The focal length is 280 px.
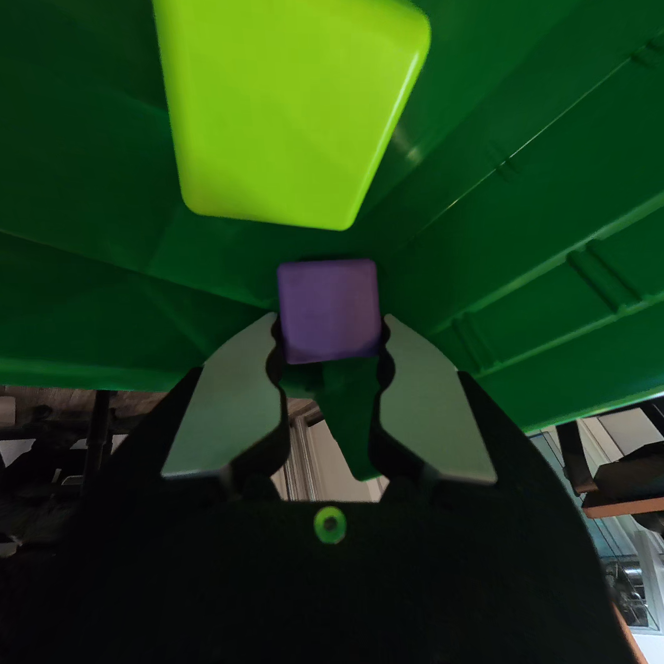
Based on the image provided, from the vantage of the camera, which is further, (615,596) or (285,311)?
(615,596)

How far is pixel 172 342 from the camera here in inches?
4.60

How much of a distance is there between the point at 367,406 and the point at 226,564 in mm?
112

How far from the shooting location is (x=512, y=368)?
0.357ft

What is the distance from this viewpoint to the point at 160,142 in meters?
0.084

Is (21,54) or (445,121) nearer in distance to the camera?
(21,54)

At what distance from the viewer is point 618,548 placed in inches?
137.42

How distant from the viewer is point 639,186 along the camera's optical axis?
3.54 inches

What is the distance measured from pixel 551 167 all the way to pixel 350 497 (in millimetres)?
3069

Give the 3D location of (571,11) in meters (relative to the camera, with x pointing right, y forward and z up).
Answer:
(0.071, 0.082, 0.094)

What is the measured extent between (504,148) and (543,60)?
1.05 inches

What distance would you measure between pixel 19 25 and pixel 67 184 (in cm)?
3.7

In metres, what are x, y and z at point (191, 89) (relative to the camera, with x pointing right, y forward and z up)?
(-0.022, 0.043, 0.037)

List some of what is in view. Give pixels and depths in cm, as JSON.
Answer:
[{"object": "lime-green block", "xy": [284, 111], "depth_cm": 4.7}, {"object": "wooden shelf", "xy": [625, 506], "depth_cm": 86.3}, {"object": "deep green plastic bin", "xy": [503, 251], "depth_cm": 11.4}, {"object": "purple cube", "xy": [329, 311], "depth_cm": 11.4}]

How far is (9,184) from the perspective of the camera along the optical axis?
0.083 m

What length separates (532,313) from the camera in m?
0.106

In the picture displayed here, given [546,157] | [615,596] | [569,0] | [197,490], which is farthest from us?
[615,596]

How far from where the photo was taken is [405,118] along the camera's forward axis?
0.315 feet
